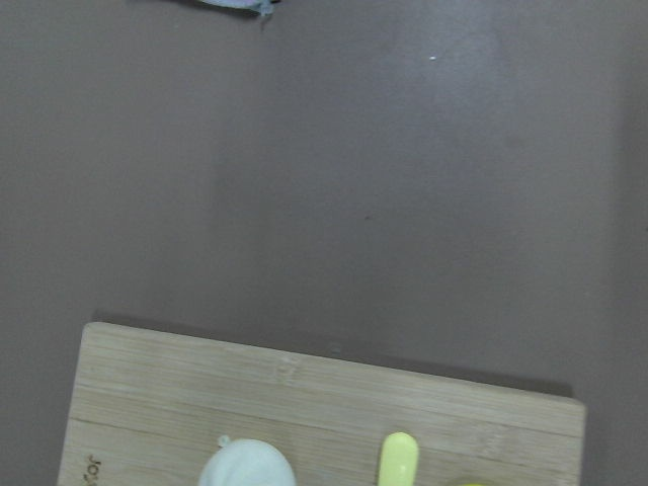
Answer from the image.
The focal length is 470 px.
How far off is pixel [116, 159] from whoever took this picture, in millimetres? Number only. 346
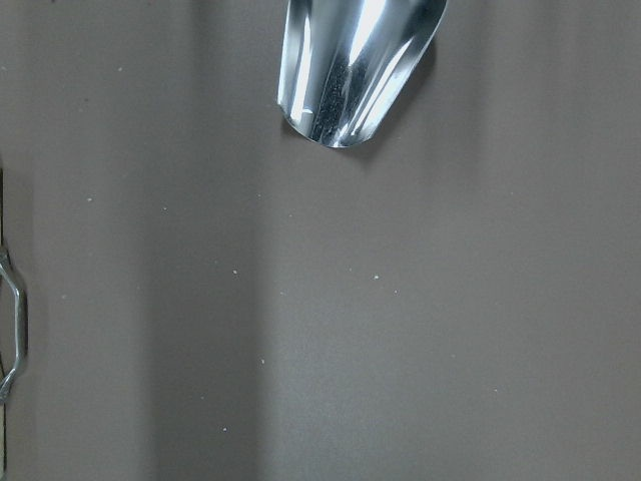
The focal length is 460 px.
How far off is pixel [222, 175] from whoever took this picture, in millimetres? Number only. 335
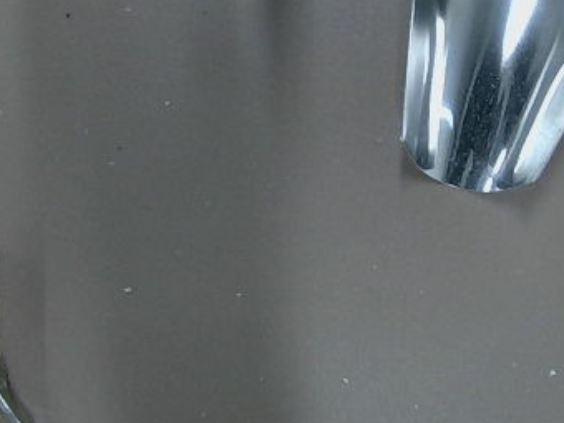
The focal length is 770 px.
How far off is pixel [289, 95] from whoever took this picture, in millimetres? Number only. 388
